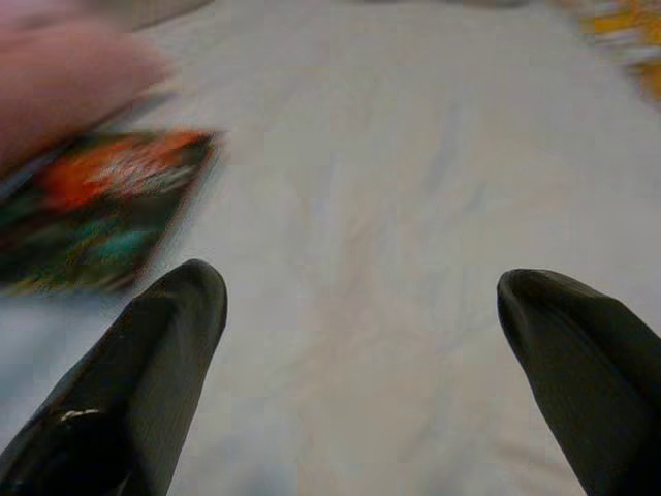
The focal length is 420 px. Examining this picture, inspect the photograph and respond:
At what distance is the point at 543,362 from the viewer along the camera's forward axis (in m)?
0.08

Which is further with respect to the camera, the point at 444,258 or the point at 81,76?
the point at 81,76

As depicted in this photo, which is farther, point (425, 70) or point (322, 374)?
point (425, 70)

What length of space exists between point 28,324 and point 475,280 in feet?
0.91

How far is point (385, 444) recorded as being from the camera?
206 millimetres

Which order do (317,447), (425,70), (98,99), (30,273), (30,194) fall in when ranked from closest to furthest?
1. (317,447)
2. (30,273)
3. (30,194)
4. (98,99)
5. (425,70)

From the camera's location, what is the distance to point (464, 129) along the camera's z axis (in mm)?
443

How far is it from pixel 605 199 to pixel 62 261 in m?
0.42

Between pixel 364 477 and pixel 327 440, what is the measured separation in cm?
2.4

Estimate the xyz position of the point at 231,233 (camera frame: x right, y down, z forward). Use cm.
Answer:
(-7.1, -0.7, 30.7)

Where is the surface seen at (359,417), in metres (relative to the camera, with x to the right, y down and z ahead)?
(0.016, 0.089, 0.214)

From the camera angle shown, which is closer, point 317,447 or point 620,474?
point 620,474

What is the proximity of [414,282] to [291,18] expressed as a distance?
27.06 inches

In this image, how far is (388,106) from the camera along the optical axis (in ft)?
1.56

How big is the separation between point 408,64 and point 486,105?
147 millimetres

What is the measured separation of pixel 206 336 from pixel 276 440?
0.14 m

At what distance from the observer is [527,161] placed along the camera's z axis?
1.309 ft

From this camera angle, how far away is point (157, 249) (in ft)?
0.94

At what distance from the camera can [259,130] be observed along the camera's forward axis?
16.56 inches

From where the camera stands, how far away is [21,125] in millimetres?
325

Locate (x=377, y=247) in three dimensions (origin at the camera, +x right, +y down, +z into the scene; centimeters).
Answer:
(3.4, 0.3, 30.2)

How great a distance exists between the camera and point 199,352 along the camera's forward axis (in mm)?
84

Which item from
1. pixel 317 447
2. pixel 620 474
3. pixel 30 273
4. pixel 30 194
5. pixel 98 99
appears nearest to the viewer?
pixel 620 474
